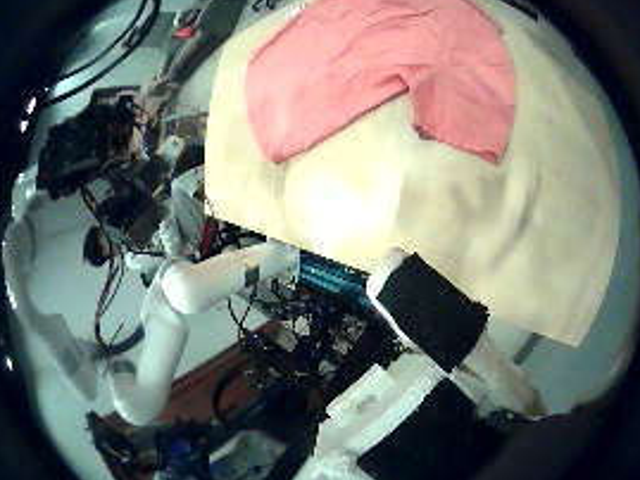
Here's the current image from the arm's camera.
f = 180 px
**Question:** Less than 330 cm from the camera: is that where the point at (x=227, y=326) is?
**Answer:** Yes

